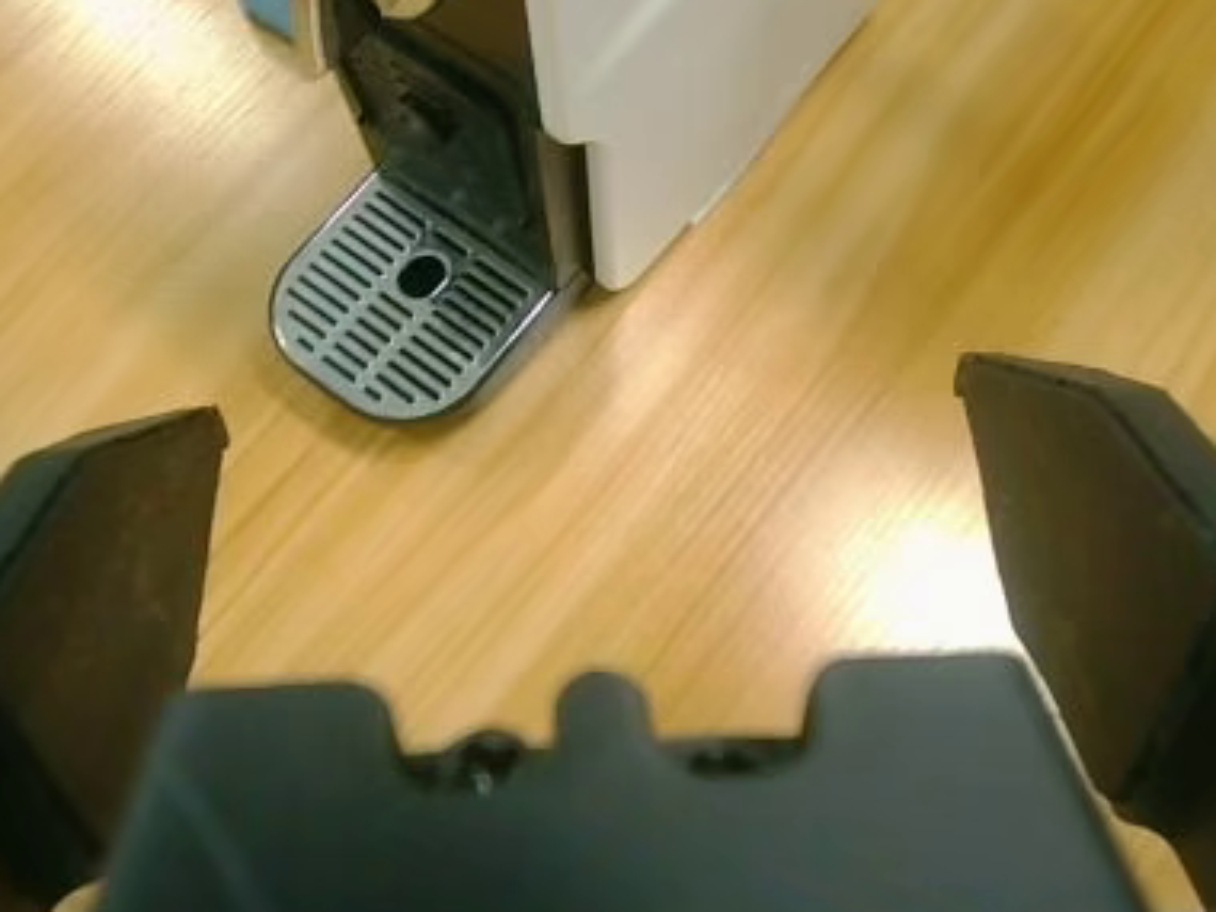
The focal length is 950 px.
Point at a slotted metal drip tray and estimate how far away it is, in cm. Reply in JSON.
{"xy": [401, 312], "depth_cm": 32.9}
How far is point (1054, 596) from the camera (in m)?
0.102
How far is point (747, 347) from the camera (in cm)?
34.6
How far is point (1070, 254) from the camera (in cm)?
35.2
